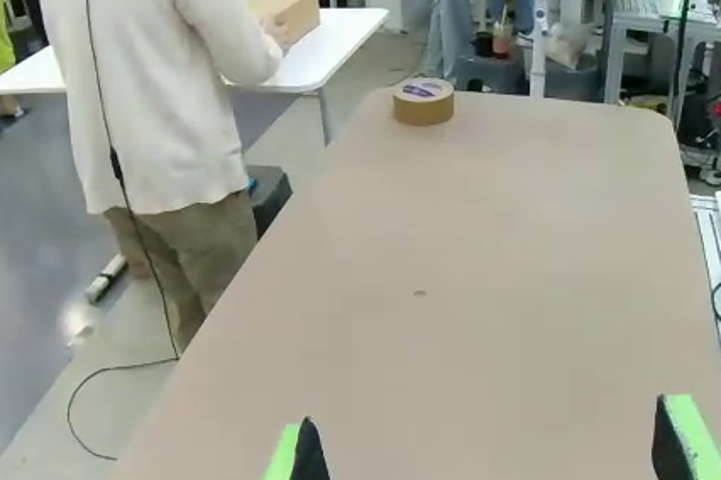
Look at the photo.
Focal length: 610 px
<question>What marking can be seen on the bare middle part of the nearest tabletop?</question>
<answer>There is a small dark oval spot on it.</answer>
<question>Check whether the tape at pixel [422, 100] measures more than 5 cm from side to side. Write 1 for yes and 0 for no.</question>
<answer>1</answer>
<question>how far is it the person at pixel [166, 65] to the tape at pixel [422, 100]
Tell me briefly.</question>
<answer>Around 46.1 cm, point to point.</answer>
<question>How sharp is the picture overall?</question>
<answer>It is somewhat soft and grainy, with fine details smeared.</answer>
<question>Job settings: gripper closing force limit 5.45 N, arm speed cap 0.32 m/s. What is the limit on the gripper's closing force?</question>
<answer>5.45 N</answer>
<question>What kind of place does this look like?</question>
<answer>It looks like an indoor workshop or lab with tables, equipment and people around.</answer>
